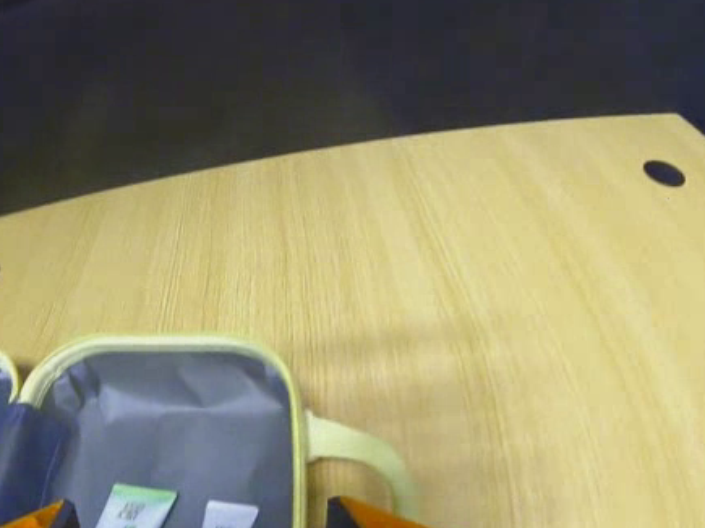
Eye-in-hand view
[request] Not the pixel distance, the real one: how far is pixel <234, 269> from pixel <414, 441>? A rough figure will do.
[reply] 269 mm
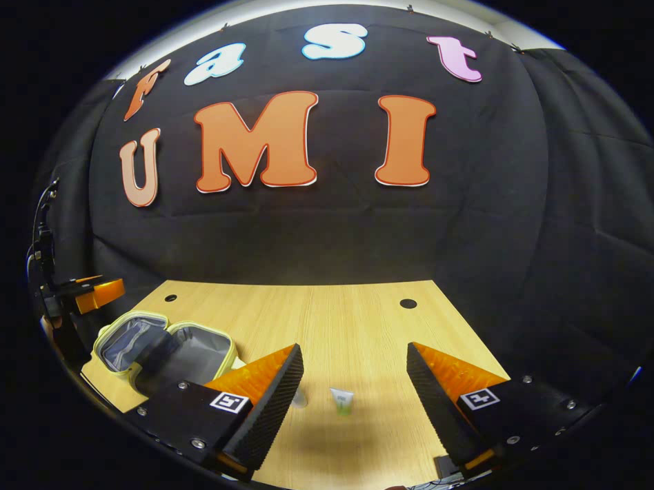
[request] Not the pixel distance, the real one: how far is pixel <266, 338> from pixel <398, 171>? A rough figure will do.
[reply] 631 mm
